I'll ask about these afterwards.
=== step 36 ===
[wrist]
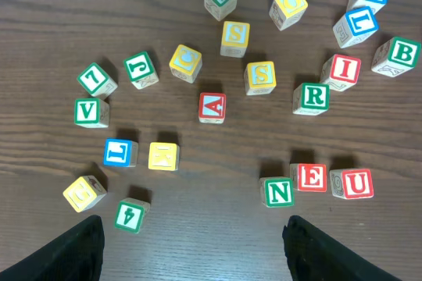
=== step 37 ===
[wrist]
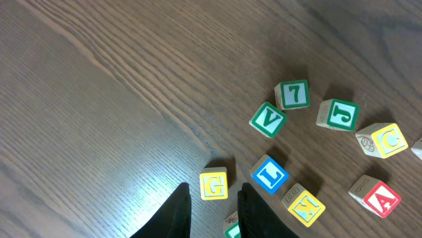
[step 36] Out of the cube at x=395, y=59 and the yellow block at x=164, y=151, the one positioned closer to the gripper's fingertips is the yellow block.
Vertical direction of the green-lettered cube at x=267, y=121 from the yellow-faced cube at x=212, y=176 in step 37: up
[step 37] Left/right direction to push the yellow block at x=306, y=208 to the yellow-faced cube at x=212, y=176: left.
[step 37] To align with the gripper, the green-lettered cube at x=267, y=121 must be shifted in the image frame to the left.
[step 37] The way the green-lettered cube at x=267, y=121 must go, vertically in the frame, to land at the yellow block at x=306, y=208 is down.
